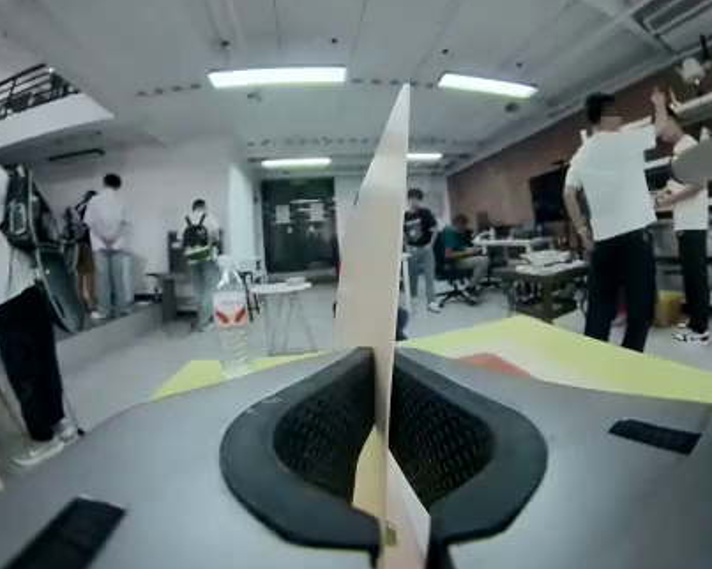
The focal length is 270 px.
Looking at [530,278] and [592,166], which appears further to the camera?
[530,278]

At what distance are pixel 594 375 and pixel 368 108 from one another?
12.912 ft

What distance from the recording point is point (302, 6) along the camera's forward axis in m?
1.361

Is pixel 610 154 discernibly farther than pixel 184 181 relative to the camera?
No

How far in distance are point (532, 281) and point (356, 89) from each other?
2895mm

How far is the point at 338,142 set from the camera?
4472mm

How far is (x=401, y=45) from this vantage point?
1.889 m

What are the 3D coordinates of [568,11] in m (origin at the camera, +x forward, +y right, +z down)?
(1.156, 1.930, -2.297)

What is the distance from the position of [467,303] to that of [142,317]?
4.180 meters

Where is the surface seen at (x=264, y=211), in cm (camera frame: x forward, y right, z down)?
(494.8, -181.3, -137.5)

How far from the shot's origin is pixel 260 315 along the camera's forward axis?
3656 millimetres

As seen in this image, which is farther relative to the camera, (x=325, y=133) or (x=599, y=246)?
(x=325, y=133)

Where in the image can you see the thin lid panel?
(377, 227)

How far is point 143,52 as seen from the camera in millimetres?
1531

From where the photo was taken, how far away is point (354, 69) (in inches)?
90.13

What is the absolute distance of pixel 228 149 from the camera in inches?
140.39

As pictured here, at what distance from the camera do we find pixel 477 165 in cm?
488.1

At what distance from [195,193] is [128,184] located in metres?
1.150
